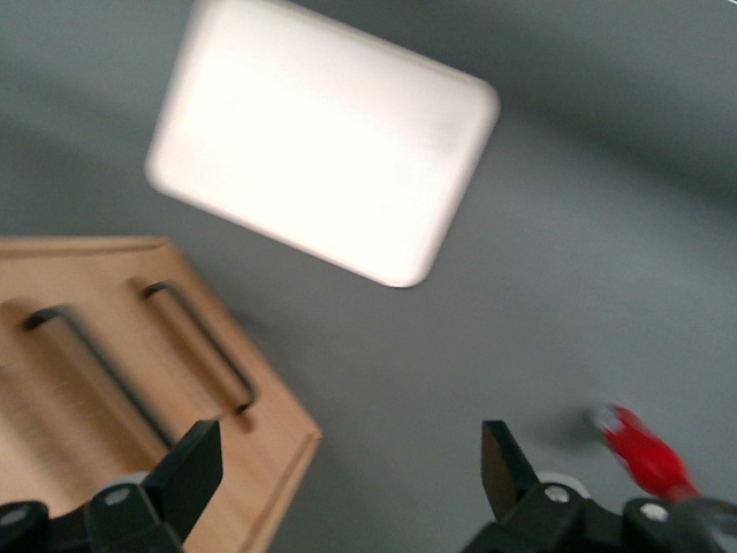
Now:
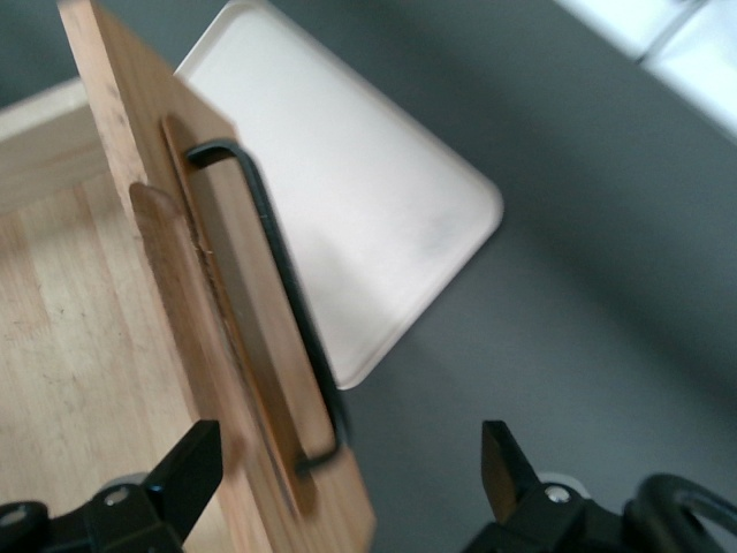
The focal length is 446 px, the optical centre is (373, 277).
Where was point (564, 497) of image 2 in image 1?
on the gripper
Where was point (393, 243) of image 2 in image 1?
[414, 154]
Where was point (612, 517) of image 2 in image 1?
on the gripper
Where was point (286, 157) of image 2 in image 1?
[301, 109]
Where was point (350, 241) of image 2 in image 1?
[378, 163]
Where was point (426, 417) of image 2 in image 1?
[481, 286]
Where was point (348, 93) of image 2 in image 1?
[338, 38]
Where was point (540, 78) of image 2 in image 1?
out of view
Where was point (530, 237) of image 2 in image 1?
[524, 115]
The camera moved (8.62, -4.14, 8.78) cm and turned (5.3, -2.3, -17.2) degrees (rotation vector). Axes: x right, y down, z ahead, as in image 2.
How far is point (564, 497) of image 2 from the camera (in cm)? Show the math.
Match in image 1: it moves with the camera, so can't triangulate
Depth by eye ≈ 9.3 cm
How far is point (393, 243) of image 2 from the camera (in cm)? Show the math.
Match in image 1: (414, 154)
Lens distortion: small
Without the rotation = (414, 154) rotated by (-5.3, 2.3, 17.2) degrees = (459, 216)
Shift in x = 459 − 393 = 66 px
Pixels from centre = 459 − 373 = 86 px
Depth = (focal length × move right − pixels from centre × move ahead) / shift = (446 × 8.62 − 86 × 8.78) / 66 = (3844.52 − 755.08) / 66 = 3089.44 / 66 = 46.8 cm
